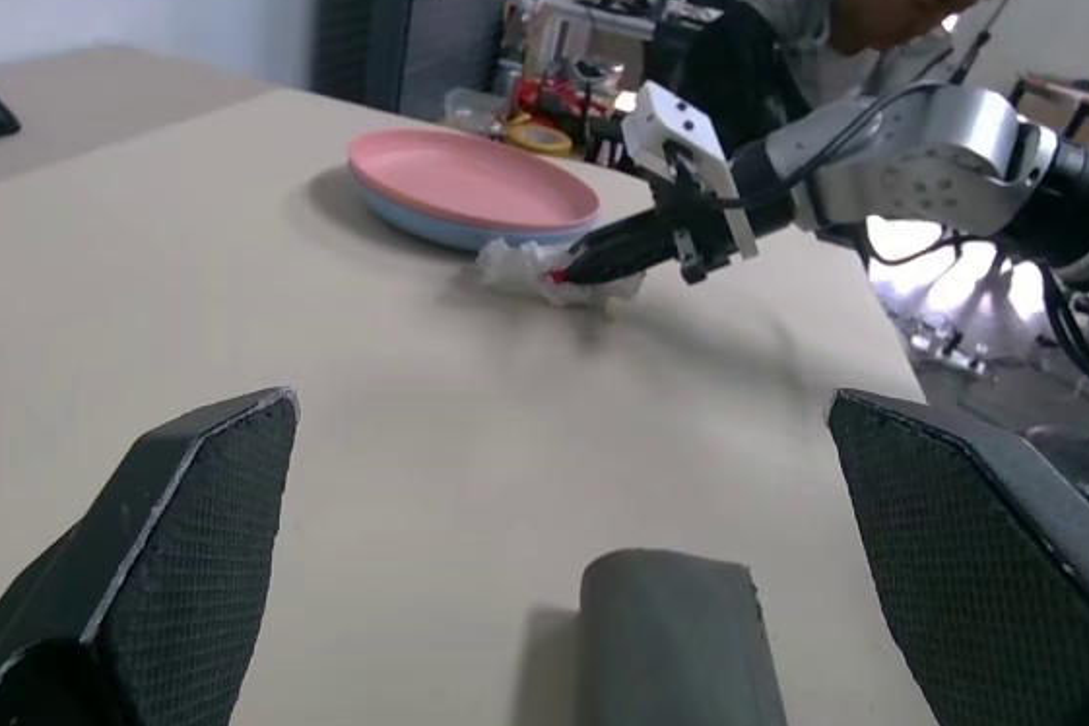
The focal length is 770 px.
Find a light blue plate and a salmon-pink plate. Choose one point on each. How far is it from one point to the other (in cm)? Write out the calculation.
Light blue plate: pixel (441, 231), depth ≈ 51.1 cm
Salmon-pink plate: pixel (455, 177), depth ≈ 64.2 cm
Offset in the image plane ≈ 6.5 cm
Depth offset = 64.2 - 51.1 = 13.1 cm
Straight-line distance = √(offset in the image plane² + depth offset²) = √(6.5² + 13.1²) = 14.6 cm
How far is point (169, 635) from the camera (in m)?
0.066
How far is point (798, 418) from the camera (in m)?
0.415
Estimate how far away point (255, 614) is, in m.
0.087
